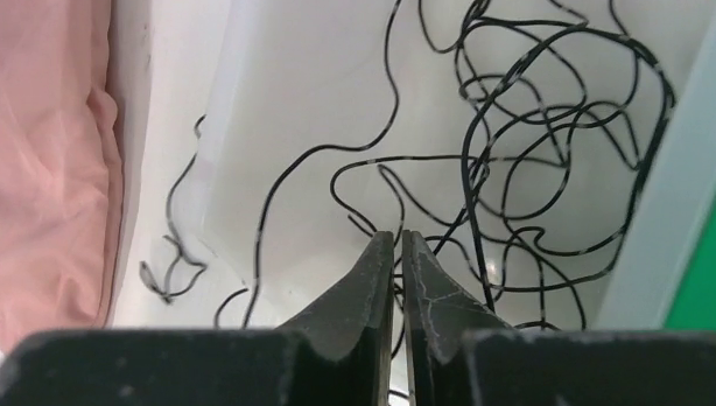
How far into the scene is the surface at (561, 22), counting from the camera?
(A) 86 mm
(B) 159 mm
(B)
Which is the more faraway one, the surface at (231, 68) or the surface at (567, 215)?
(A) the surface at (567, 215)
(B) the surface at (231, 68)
(B)
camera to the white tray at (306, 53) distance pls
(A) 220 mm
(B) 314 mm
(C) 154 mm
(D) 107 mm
(A)
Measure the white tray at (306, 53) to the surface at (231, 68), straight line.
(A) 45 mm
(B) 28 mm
(A)
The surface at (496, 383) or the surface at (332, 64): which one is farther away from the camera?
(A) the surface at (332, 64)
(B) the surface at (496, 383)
(A)
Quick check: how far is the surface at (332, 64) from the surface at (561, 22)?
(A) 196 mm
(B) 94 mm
(B)
